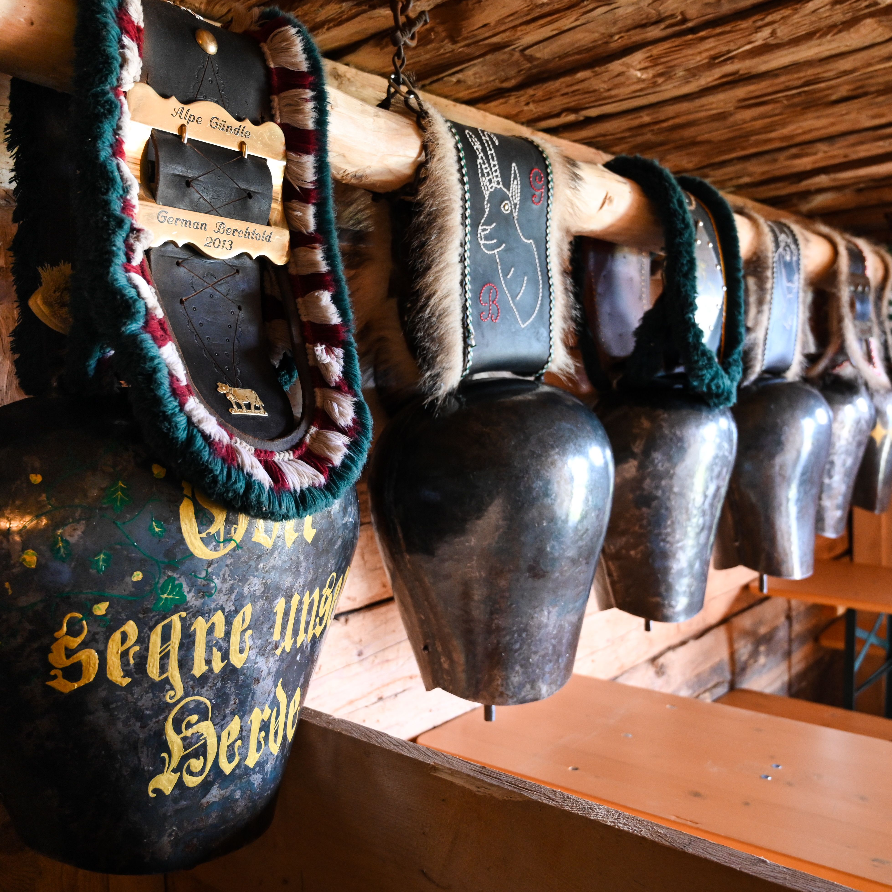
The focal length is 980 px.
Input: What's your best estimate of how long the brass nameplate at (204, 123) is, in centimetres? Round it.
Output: 11 cm
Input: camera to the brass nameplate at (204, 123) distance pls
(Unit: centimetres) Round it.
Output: 65 cm
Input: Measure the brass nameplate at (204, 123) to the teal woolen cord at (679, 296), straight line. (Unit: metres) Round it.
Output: 0.55 m
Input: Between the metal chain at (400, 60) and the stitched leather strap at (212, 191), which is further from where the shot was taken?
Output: the metal chain
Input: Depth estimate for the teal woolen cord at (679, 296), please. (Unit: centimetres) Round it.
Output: 102 cm
